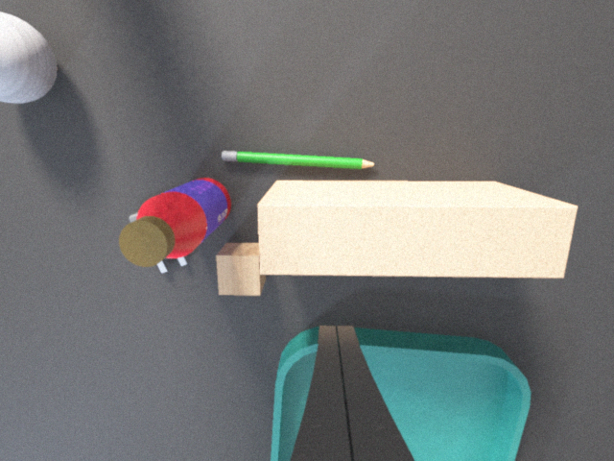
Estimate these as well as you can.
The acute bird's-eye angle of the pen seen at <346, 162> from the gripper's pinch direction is 3°.
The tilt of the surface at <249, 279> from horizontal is 0°.
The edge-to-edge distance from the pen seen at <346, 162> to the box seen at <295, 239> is 1.2 centimeters.
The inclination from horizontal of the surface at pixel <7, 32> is 51°.
